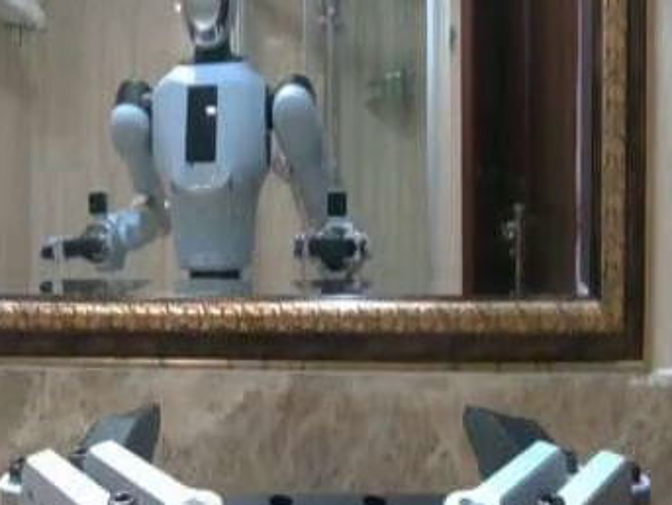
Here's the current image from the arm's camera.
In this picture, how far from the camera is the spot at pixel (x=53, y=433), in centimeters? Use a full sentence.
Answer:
The spot at pixel (x=53, y=433) appears at a camera distance of 65.9 cm.
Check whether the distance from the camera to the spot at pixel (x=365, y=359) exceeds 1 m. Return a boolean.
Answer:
False
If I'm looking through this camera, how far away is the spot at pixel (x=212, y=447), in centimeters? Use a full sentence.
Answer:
The spot at pixel (x=212, y=447) has a depth from the camera of 66.2 cm.
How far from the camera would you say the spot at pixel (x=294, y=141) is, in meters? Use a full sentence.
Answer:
Looking through the camera, the spot at pixel (x=294, y=141) is about 1.502 m away.
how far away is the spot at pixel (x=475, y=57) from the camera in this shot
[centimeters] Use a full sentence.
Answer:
The spot at pixel (x=475, y=57) appears at a camera distance of 174.0 cm.
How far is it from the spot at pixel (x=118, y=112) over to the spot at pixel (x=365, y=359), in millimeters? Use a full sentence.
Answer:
A string stretched from the spot at pixel (x=118, y=112) to the spot at pixel (x=365, y=359) would measure 1059 mm.
